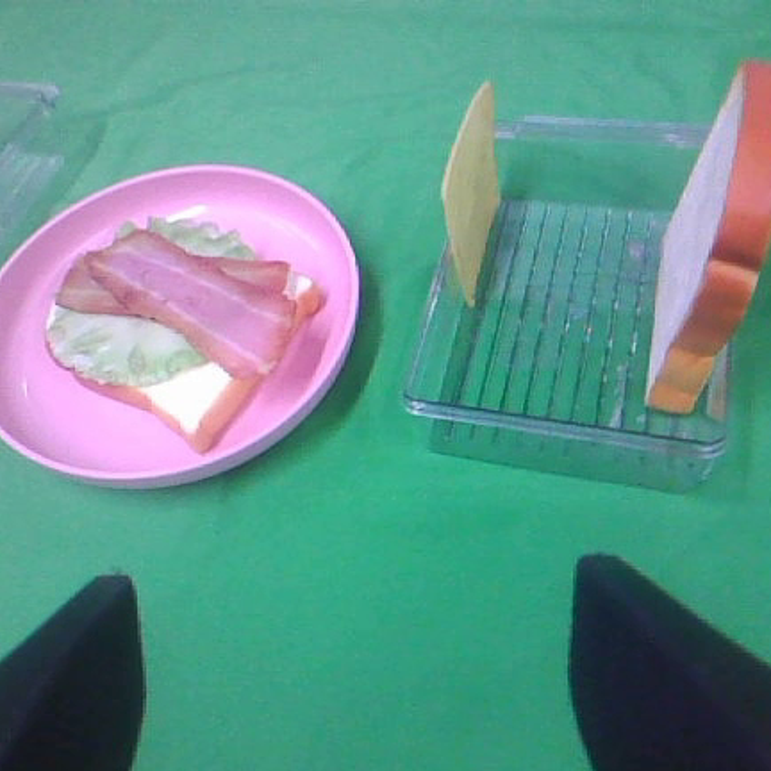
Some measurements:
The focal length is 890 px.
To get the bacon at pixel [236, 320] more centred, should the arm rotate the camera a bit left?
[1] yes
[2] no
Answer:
[1] yes
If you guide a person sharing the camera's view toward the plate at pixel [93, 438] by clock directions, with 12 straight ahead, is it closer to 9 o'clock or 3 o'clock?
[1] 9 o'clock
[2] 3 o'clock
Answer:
[1] 9 o'clock
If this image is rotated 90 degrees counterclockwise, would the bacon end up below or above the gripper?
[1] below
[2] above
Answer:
[1] below
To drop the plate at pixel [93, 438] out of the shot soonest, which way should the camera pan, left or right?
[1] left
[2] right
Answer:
[2] right
